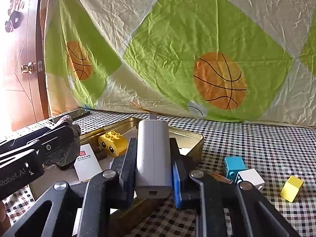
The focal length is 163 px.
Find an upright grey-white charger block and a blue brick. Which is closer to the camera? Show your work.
Upright grey-white charger block: at (153, 156), depth: about 9.1 cm
Blue brick: at (234, 166), depth: about 22.1 cm
Depths: 9.1 < 22.1
Closer: upright grey-white charger block
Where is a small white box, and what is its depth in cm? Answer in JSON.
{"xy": [87, 162], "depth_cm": 23.5}
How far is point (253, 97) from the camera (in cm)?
39.1
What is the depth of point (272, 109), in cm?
37.6
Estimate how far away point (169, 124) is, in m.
0.479
